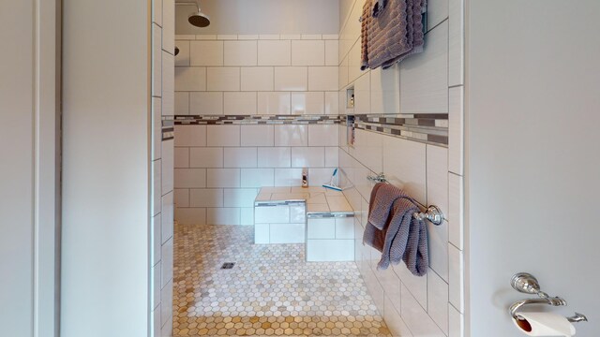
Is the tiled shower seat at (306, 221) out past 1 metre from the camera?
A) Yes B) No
A)
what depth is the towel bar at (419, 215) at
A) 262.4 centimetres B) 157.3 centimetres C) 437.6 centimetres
B)
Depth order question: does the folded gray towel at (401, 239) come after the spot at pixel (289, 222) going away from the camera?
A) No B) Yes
A)
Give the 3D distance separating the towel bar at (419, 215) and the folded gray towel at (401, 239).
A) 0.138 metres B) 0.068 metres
A)
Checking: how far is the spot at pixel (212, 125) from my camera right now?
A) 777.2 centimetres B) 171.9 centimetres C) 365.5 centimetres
C)
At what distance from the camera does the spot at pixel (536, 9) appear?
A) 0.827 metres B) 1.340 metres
B)
